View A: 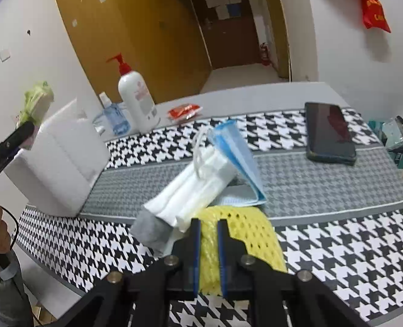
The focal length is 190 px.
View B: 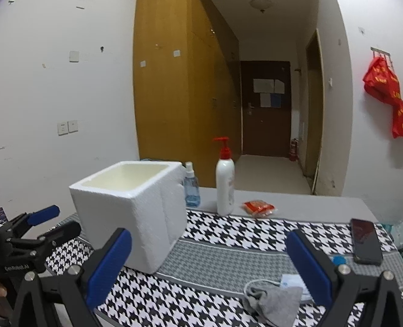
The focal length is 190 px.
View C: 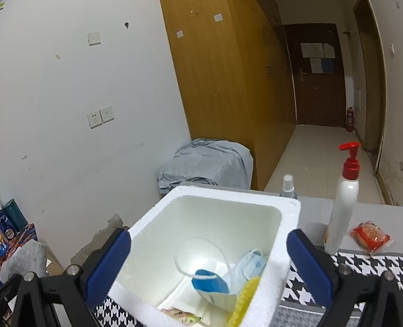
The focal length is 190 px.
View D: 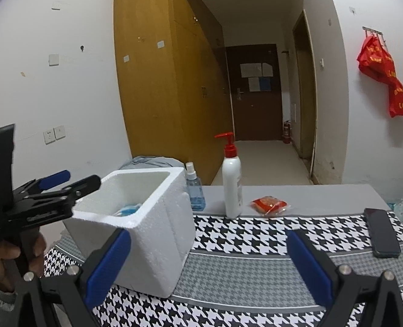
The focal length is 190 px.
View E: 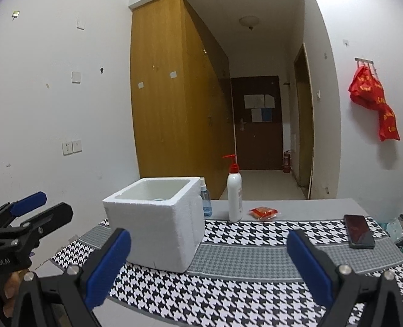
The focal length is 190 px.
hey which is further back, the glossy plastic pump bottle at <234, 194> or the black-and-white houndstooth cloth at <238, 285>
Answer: The glossy plastic pump bottle.
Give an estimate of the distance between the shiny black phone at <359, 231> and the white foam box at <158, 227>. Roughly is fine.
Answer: 505 millimetres.
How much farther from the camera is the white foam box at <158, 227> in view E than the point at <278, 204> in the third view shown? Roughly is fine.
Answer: 137 millimetres.
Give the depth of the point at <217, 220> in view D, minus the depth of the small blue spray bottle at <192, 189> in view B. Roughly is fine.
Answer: -90 millimetres.
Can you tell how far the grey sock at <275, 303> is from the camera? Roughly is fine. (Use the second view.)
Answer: 189 millimetres.
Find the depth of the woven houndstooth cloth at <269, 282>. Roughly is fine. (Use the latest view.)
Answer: 284 millimetres.
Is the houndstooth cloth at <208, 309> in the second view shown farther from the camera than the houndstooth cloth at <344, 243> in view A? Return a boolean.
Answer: True
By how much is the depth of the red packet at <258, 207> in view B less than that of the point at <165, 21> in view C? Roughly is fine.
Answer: 800 millimetres.
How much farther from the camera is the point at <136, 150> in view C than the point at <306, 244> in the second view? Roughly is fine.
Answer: 1154 millimetres.
